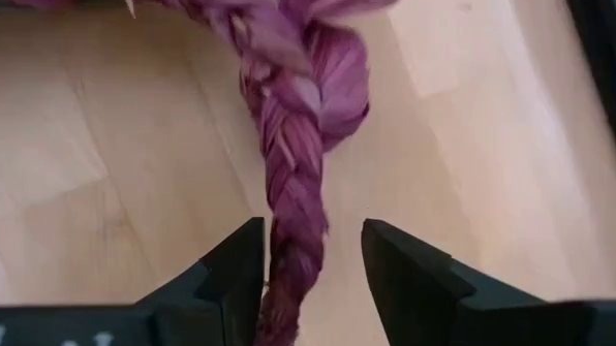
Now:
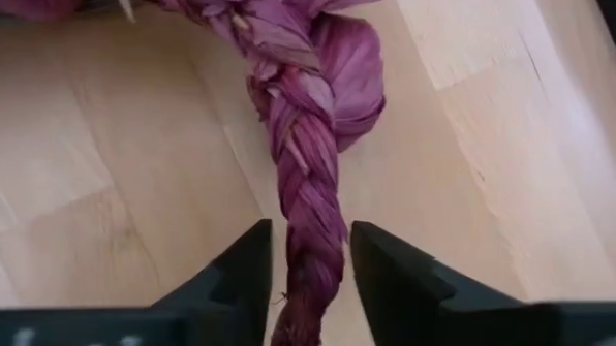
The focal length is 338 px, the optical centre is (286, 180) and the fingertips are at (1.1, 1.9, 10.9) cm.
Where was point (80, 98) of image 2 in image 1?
[76, 88]
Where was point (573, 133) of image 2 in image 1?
[542, 143]
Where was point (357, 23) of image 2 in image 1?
[345, 32]
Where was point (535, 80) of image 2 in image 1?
[512, 91]
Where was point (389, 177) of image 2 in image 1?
[371, 177]
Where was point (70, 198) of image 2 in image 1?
[65, 188]
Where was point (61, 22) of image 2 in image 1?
[61, 12]
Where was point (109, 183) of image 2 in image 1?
[103, 174]
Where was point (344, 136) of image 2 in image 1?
[330, 137]
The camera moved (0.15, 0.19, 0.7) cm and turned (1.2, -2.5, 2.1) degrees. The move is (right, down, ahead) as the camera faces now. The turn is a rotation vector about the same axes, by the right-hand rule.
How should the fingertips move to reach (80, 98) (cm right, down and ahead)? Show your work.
Same point in image 1: (76, 88)
Lens distortion: small
With the camera's turn undone = (76, 88) rotated by (-1.2, 2.5, -2.1) degrees = (94, 105)
Disparity in x = 94 - 80 = 14 px
Pixels from centre = 94 - 286 = -192 px
Depth = (focal length · move right - pixels from centre · move ahead) / disparity = (338 · 0.15 - (-192) · 0.7) / 14 = (50.7 - (-134.4)) / 14 = 185.1 / 14 = 13.2 cm
Right of the camera = (x - centre x) · depth / focal length = (80 - 286) · 13.2 / 338 = -8.0 cm
Down from the camera = (y - centre y) · depth / focal length = (98 - 180) · 13.2 / 338 = -3.2 cm
Offset = (right, down, depth) - fingertips = (-8.0, -3.2, 13.2) - (1.1, 1.9, 10.9) = (-9.1, -5.1, 2.3) cm
Between the fingers? no
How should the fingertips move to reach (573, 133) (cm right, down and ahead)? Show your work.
Same point in image 1: (542, 143)
Lens distortion: small
With the camera's turn undone = (542, 143) rotated by (-1.2, 2.5, -2.1) degrees = (564, 139)
Disparity in x = 564 - 573 = -9 px, too small to triangulate
Estimated depth ≈ 16.0 cm
Right of the camera ≈ 13.8 cm
Down from the camera ≈ -2.2 cm
Offset = (right, down, depth) - fingertips = (13.8, -2.2, 16.0) - (1.1, 1.9, 10.9) = (12.7, -4.1, 5.1) cm
Between the fingers? no
